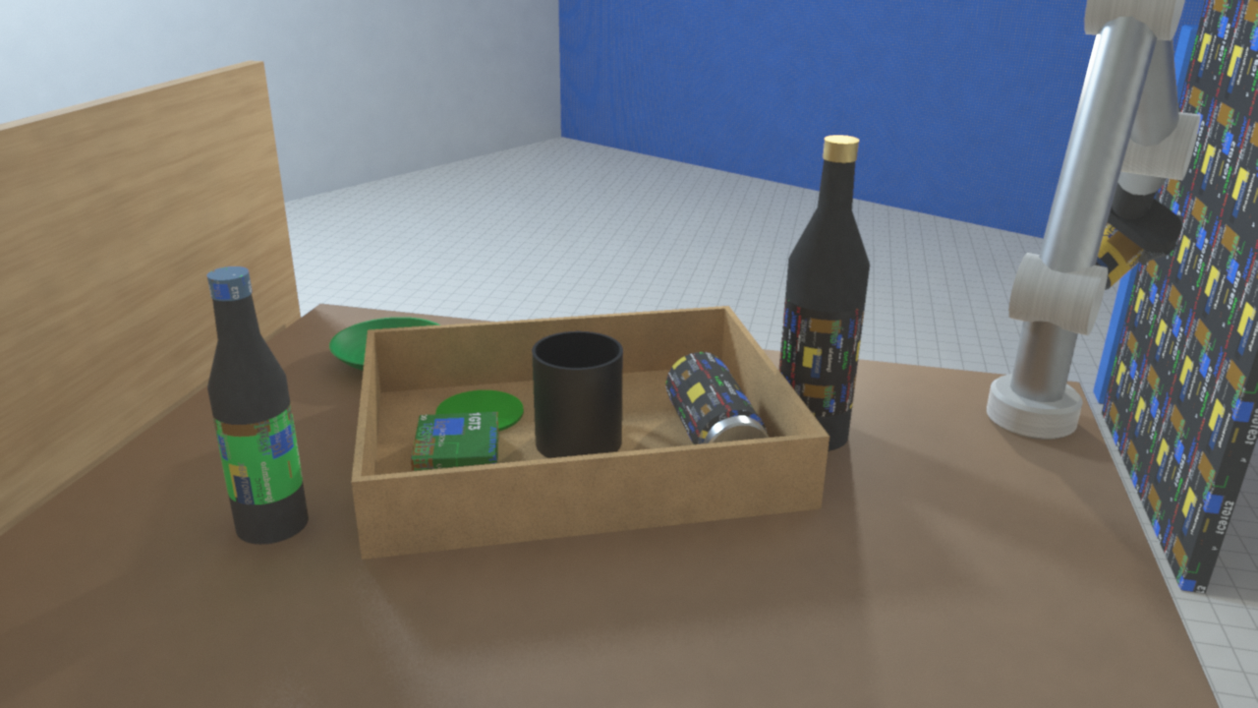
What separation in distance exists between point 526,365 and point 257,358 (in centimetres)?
36.4

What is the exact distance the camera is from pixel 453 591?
2.481 ft

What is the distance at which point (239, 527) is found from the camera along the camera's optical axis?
2.651 feet

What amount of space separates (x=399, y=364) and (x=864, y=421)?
0.500 metres

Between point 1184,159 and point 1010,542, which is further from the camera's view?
point 1184,159

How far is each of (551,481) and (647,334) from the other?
0.327m

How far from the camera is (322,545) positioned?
808 mm

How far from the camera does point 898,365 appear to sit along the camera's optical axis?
3.721 ft

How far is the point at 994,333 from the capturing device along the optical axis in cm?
277.1

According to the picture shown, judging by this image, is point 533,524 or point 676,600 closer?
point 676,600

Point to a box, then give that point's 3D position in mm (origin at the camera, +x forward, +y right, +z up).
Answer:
(455, 441), at (906, -163, -82)

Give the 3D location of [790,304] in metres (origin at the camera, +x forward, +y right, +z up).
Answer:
(0.912, 0.153, 0.047)

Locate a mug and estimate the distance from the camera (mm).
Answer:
(577, 394), 890 mm

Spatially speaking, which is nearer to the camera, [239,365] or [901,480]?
[239,365]

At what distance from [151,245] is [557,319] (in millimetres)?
434

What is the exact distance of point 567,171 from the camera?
171.66 inches

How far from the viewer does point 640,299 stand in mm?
2979

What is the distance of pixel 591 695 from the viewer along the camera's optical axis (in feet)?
2.162

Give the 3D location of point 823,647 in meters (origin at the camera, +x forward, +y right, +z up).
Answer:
(0.704, 0.142, -0.214)
